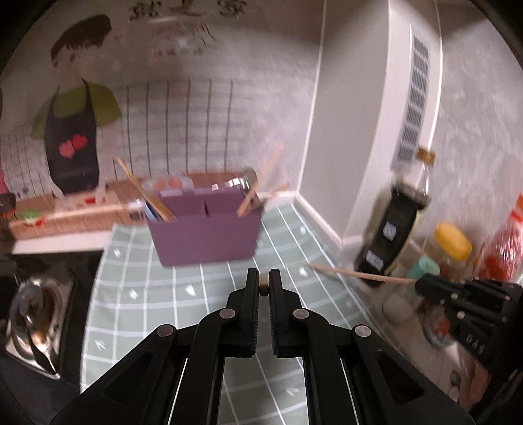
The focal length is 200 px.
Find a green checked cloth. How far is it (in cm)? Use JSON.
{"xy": [137, 296], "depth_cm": 25.9}
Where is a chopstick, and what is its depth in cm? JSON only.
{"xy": [344, 272], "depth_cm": 33.1}
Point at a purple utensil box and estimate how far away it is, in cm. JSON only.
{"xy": [208, 232], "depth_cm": 30.3}
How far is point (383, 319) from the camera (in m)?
0.26
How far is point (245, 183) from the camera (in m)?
0.36
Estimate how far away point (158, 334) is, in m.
0.06
